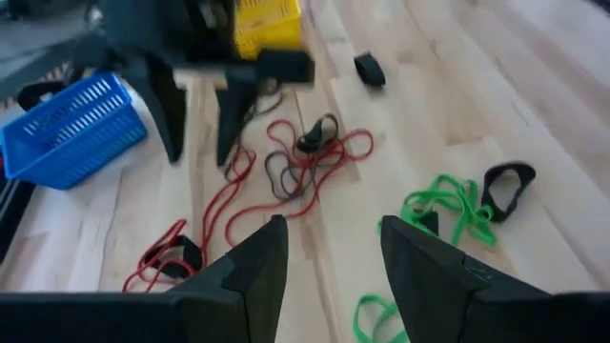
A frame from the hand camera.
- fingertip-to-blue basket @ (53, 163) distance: 38.1 cm
